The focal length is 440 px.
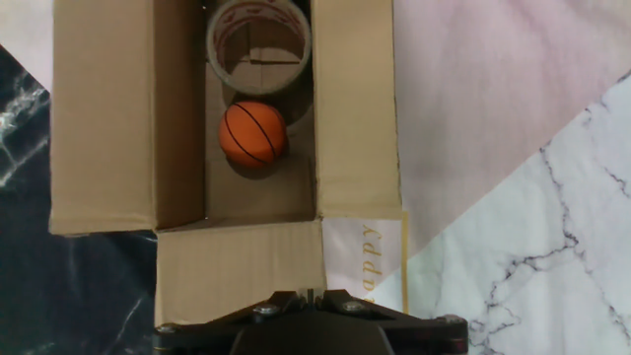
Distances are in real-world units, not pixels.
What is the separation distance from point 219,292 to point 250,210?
15.8 centimetres

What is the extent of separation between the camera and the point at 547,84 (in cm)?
43.9

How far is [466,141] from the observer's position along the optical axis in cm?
43.6

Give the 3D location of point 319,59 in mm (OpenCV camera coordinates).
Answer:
(1, -73, 286)

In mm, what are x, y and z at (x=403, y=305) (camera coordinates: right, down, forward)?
(81, 126, 427)

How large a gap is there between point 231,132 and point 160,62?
0.09 m

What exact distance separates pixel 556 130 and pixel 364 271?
9.15 inches

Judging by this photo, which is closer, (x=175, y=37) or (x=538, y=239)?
(x=175, y=37)

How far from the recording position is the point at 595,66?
440mm

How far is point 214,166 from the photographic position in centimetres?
42.2

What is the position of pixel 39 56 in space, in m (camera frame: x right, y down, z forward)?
(-0.267, -0.112, 0.429)

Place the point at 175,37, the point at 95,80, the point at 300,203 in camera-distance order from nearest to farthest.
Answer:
the point at 95,80 → the point at 175,37 → the point at 300,203

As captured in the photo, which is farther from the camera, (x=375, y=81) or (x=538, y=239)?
(x=538, y=239)

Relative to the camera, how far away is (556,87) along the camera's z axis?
0.44 m

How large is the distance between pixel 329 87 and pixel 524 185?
0.25 metres

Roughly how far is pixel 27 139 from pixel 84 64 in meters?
0.22

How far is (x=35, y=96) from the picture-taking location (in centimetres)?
42.8

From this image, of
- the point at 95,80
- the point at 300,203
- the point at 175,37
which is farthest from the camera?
the point at 300,203

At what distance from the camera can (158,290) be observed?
26.9cm

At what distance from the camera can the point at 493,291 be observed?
0.43m

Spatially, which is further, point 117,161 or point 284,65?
point 284,65

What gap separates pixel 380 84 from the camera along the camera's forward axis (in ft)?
0.87

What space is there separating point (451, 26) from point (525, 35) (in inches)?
2.93
